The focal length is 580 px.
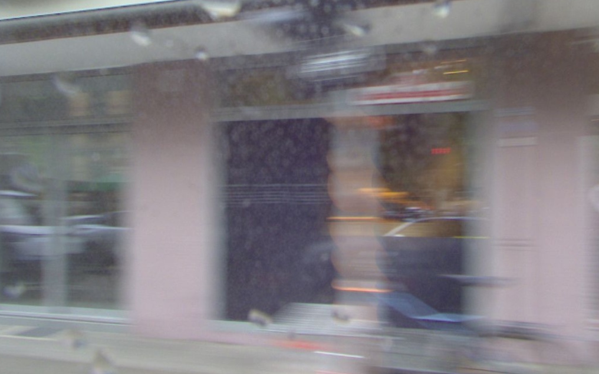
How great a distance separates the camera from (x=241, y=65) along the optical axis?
6.23 m

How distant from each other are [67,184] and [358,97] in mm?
4767

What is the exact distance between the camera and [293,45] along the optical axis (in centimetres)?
347

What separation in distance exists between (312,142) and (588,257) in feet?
9.15

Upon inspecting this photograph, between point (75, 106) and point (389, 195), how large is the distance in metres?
5.10

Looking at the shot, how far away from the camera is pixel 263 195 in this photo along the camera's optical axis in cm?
610

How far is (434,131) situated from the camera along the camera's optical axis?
1214 centimetres

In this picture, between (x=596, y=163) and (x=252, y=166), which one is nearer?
(x=596, y=163)

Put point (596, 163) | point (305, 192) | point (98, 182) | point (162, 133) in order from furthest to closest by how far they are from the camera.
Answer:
point (98, 182), point (162, 133), point (305, 192), point (596, 163)

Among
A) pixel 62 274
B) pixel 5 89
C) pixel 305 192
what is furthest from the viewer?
pixel 5 89

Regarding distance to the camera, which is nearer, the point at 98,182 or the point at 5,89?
the point at 5,89

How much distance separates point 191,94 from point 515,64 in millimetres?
3358

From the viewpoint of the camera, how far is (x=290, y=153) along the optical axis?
19.7 feet

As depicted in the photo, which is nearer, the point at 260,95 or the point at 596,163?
the point at 596,163

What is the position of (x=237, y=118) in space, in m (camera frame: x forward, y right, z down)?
(6.19, -0.65, -0.70)

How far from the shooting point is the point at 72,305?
7544mm

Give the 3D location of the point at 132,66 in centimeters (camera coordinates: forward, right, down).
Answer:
(665, -189, -132)

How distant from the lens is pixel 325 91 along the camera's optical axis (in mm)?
3289

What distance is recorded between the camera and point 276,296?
5.99 metres

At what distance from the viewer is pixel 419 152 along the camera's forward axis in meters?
12.2

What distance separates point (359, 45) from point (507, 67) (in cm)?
273

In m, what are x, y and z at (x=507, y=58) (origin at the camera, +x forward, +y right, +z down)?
(5.41, 1.95, -1.16)

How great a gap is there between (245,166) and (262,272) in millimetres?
1096
